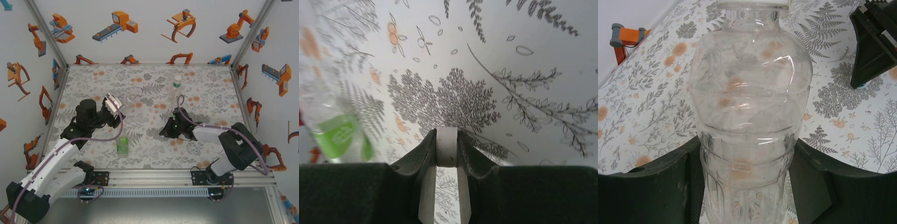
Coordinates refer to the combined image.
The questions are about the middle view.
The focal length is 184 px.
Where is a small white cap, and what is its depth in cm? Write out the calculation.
Pixel: (447, 145)
Endpoints: (446, 126), (446, 167)
Span in the image = 167 − 126 = 41 px
Physical span ≈ 2.9 cm
Distance from the camera = focal length × physical span / span in the image = 184 × 2.9 / 41 = 13.0 cm
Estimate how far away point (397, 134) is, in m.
0.219
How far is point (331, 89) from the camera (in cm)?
30.0
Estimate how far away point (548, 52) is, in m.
0.085
